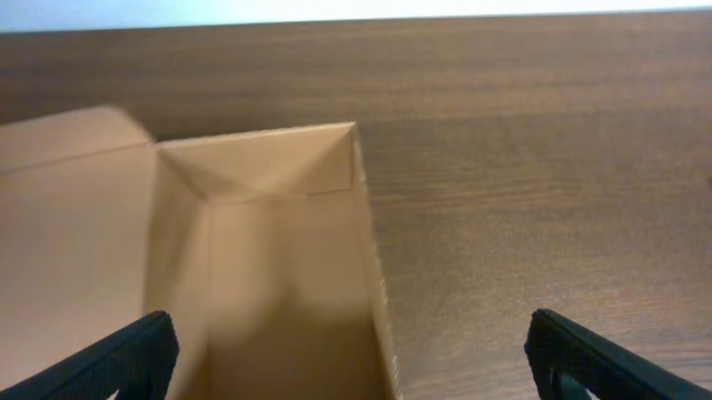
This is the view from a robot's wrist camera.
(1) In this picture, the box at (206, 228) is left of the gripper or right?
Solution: left
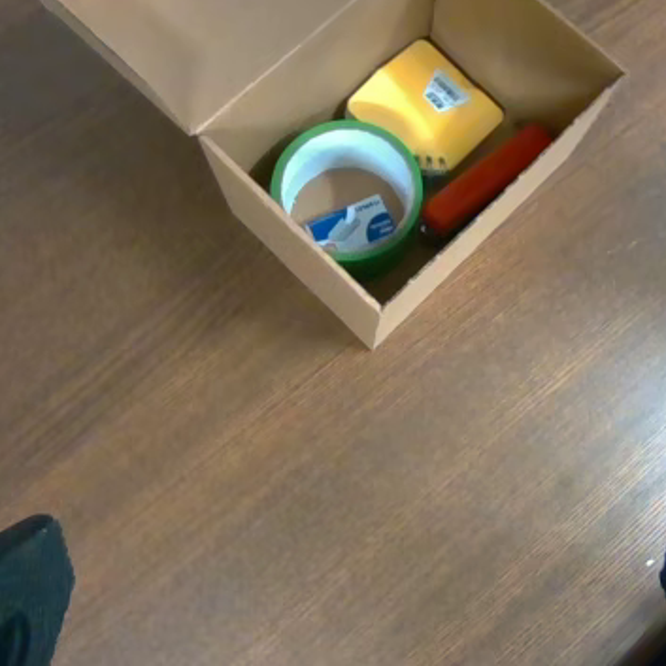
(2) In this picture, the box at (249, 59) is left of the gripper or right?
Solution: left
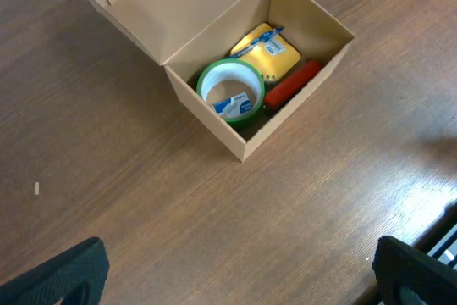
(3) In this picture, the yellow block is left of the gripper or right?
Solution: right
